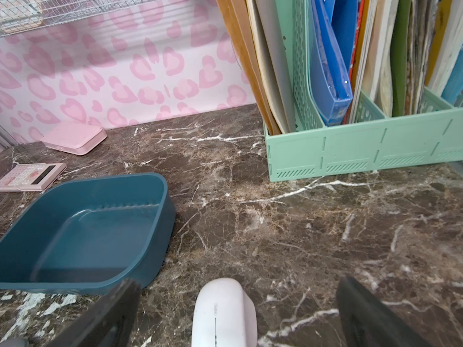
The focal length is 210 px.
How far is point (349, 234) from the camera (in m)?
0.28
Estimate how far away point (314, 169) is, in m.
0.34
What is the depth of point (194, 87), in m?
0.58
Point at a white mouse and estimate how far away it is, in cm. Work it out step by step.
Pixel: (225, 321)
Edge pixels: (193, 317), (256, 317)
Size in pixels = 256 − 193 = 63 px
Actual size ≈ 6.8 cm
Distance from the camera = focal length × actual size ÷ size in pixels = 210 × 6.8 ÷ 63 = 22.7 cm
